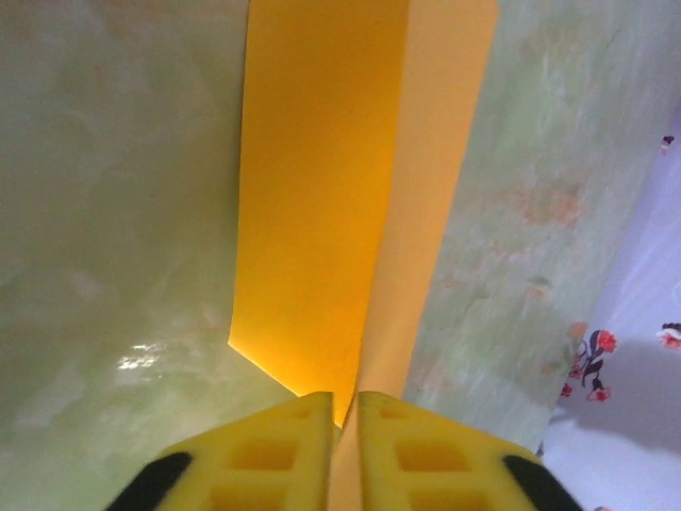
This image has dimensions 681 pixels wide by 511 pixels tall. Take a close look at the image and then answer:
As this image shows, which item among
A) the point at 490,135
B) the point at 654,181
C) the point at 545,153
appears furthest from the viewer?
the point at 654,181

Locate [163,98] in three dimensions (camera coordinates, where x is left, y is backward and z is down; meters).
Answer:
(0.034, -0.081, -0.030)

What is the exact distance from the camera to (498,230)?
0.226 m

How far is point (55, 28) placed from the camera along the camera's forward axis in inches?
2.59

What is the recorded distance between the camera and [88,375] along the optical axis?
3.42 inches

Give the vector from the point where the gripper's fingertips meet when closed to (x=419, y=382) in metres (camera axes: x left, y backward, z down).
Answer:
(-0.039, -0.117, 0.035)

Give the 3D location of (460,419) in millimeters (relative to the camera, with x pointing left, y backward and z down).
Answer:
(-81, -282, 111)

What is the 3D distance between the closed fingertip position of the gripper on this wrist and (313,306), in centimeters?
2.0

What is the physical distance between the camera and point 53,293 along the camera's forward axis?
7.7 centimetres

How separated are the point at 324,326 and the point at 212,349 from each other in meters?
0.035

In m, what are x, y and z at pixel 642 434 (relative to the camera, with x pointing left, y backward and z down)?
(-0.411, -0.565, 0.245)

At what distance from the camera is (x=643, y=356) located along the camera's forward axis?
0.572 metres

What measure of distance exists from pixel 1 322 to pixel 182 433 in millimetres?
55

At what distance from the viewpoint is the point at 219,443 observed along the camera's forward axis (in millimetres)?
68

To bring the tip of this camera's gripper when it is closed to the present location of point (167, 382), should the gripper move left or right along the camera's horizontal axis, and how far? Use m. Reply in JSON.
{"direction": "left", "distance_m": 0.043}

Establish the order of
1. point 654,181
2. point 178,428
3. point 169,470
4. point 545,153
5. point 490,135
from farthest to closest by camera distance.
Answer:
point 654,181, point 545,153, point 490,135, point 178,428, point 169,470

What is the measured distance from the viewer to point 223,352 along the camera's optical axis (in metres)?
0.112

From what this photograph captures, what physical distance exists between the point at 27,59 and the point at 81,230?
0.029m

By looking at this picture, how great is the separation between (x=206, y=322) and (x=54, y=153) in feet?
0.166

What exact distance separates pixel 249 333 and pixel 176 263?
26mm

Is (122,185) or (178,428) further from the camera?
(178,428)

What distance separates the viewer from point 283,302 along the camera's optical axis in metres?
0.097

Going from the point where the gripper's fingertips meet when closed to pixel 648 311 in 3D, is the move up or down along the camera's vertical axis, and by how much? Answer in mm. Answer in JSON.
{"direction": "down", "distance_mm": 48}

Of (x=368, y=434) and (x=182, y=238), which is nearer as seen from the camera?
(x=368, y=434)

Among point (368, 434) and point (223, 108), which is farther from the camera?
point (223, 108)

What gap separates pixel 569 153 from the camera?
0.904 feet

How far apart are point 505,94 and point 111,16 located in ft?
0.531
